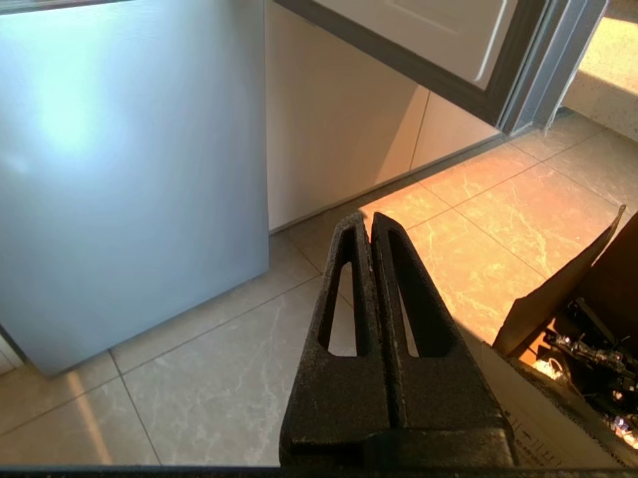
> What is the depth value of the spot at pixel (458, 117)? No need to be exact.
Approximately 150 centimetres
> What is the depth value of the spot at pixel (423, 243)? No need to be exact.
Approximately 140 centimetres
> What is the depth value of the spot at pixel (122, 178)? No need to be exact.
Approximately 81 centimetres
> What is the depth value of the spot at pixel (218, 428)? No need to be exact.
Approximately 96 centimetres
> What is the depth value of the spot at pixel (355, 160)? No need to be exact.
Approximately 130 centimetres
